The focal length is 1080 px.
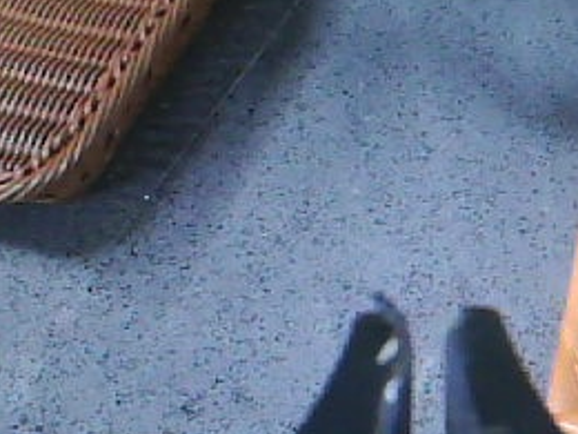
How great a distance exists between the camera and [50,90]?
575mm

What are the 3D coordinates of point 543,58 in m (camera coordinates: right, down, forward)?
(0.126, -0.077, 0.526)

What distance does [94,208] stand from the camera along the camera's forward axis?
21.22 inches

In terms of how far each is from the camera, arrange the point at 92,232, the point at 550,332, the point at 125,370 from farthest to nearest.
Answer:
the point at 92,232
the point at 125,370
the point at 550,332

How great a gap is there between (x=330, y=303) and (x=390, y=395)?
0.381m

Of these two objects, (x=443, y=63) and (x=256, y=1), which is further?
(x=256, y=1)

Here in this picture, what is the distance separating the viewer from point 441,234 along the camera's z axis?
0.482m

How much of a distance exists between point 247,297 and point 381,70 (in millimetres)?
138

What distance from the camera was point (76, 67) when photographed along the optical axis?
1.904ft

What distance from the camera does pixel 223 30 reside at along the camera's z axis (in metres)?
0.588

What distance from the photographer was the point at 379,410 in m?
0.093

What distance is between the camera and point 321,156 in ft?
1.717

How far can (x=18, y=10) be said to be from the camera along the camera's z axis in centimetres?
62.0

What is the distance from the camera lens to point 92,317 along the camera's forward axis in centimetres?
50.4

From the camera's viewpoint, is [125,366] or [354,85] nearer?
[125,366]

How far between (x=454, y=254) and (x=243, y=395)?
0.348ft

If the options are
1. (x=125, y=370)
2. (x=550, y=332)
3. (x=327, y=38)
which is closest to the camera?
(x=550, y=332)

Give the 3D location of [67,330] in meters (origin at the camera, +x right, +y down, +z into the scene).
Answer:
(-0.096, 0.048, 0.503)

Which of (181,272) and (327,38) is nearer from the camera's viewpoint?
(181,272)

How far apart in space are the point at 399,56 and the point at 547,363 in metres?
0.188

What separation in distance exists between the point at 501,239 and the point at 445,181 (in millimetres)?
41

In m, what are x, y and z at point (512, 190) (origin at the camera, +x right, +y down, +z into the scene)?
(0.101, -0.011, 0.485)

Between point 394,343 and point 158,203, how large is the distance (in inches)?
16.97
